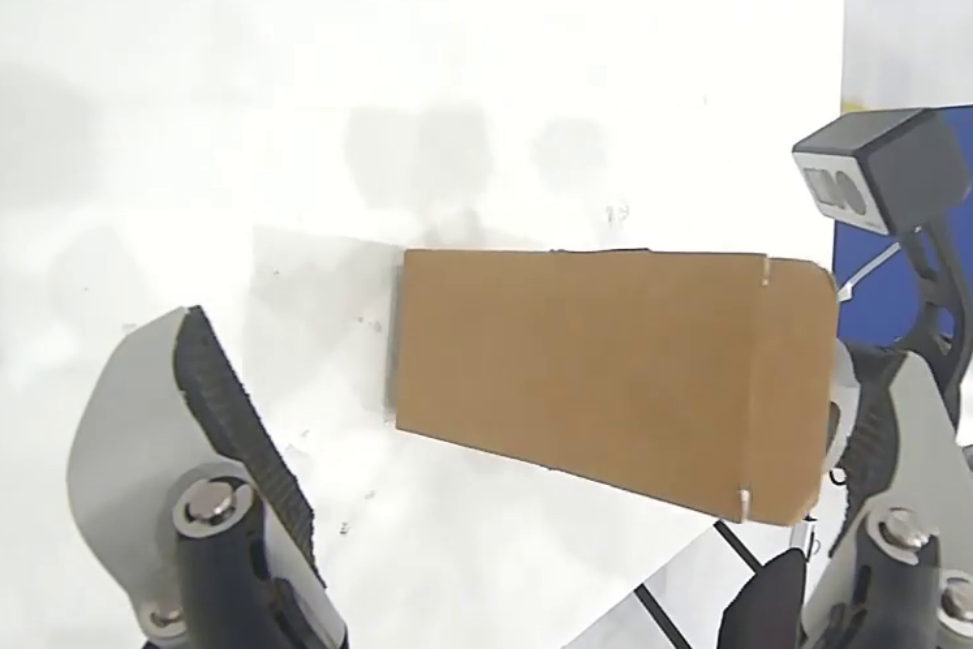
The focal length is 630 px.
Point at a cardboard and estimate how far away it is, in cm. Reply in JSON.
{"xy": [658, 374], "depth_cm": 19.5}
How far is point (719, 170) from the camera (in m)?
0.492
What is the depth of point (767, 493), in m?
0.180
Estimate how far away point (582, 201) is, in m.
0.373
